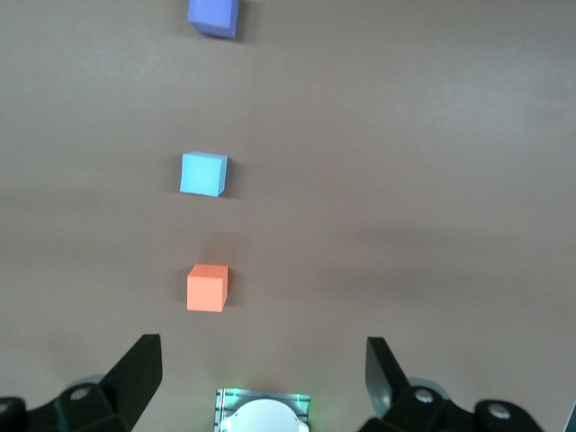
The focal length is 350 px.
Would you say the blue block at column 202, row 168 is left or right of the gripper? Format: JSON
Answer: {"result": "left"}
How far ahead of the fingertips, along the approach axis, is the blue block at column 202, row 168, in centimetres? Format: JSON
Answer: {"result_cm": 39.4}
